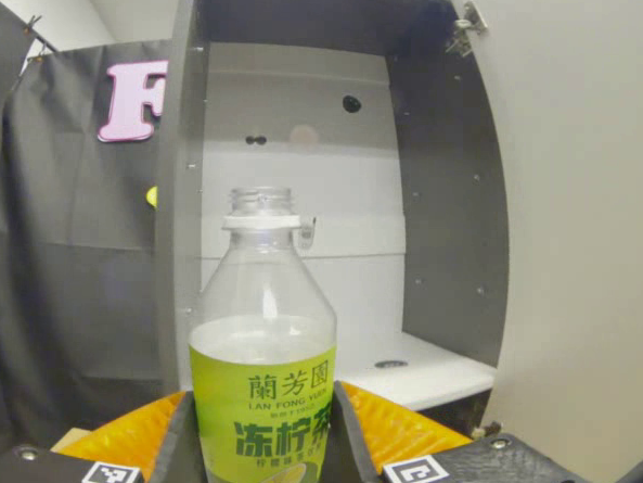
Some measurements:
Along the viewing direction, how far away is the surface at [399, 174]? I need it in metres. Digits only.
0.640

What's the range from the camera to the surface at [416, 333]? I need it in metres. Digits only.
0.587

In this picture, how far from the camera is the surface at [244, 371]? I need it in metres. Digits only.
0.109

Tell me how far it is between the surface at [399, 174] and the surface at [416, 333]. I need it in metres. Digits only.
0.334

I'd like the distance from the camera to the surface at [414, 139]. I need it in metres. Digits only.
0.580

